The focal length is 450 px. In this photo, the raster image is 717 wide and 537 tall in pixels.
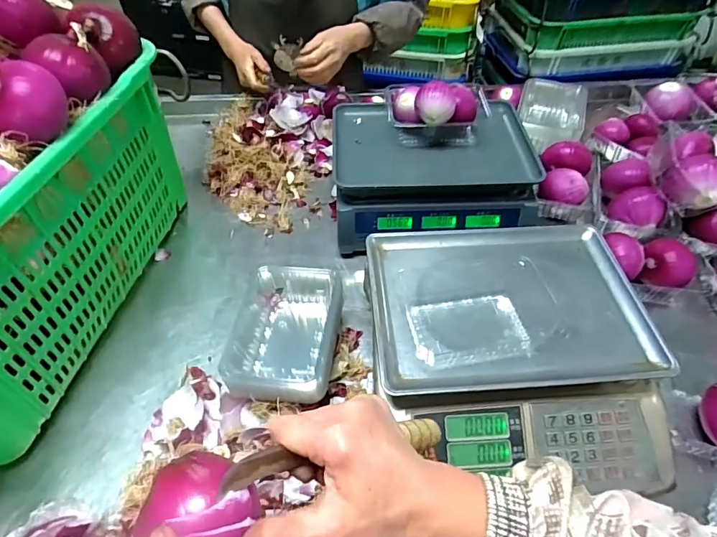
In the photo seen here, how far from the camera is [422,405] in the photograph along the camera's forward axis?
0.52 metres

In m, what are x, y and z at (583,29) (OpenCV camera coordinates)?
(0.726, -0.775, 1.459)

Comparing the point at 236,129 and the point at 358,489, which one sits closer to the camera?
the point at 358,489

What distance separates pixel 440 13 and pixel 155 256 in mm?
1153

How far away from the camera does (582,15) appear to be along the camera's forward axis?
1423 millimetres

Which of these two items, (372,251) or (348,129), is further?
(348,129)

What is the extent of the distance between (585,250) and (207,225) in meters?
0.64

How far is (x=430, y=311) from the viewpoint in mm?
580

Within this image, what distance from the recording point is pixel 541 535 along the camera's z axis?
26.2 cm

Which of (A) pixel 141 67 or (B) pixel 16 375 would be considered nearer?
(B) pixel 16 375

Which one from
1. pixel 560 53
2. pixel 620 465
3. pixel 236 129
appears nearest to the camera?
pixel 620 465

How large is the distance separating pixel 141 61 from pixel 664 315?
3.218 ft

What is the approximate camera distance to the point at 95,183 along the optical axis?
1.955 ft

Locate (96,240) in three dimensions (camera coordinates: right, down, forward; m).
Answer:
(-0.354, -0.037, 0.611)

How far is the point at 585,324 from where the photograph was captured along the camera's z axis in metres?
0.55

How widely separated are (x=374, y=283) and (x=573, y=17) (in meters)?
1.33

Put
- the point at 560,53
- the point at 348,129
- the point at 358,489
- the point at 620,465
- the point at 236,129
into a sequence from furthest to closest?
the point at 560,53
the point at 236,129
the point at 348,129
the point at 620,465
the point at 358,489

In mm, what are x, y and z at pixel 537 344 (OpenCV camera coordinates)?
(220, 94, 555)

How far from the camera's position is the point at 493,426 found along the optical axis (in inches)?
20.78

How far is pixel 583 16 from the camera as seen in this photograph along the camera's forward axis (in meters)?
1.43

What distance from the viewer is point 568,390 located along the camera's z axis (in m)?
0.55

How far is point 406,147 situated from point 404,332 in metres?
0.39

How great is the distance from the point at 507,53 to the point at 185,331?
5.090ft
